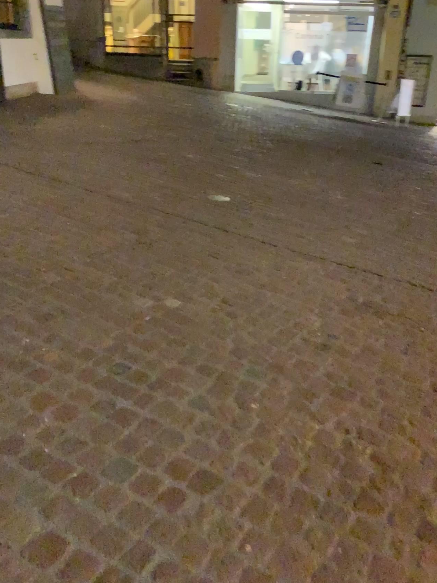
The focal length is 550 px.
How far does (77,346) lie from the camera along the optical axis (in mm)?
2345

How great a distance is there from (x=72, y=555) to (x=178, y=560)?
0.89ft

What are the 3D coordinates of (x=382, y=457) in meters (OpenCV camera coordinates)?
(0.56, 0.57, 1.87)

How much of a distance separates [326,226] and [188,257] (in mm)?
1444

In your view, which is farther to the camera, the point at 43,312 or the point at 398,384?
the point at 43,312

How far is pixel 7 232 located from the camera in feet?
11.5

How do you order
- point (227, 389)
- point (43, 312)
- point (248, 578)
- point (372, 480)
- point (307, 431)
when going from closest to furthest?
point (248, 578), point (372, 480), point (307, 431), point (227, 389), point (43, 312)

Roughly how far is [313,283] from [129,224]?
141cm

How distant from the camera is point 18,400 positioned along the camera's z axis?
198cm

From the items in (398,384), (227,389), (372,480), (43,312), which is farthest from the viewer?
(43,312)

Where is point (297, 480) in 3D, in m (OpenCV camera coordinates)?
(0.25, 0.60, 1.73)

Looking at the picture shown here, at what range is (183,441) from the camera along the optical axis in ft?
6.10

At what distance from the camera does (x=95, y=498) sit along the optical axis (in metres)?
1.59

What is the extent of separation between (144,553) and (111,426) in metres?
0.54

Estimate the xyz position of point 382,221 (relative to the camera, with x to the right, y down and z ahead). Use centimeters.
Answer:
(143, -61, 473)

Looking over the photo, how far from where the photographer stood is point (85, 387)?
2088mm

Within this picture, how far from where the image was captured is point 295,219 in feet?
14.6

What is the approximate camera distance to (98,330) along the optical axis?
2481mm

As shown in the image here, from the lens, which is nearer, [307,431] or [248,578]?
[248,578]

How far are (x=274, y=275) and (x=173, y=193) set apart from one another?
5.89 feet

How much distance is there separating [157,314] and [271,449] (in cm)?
104

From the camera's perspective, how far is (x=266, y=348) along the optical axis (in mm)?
2495
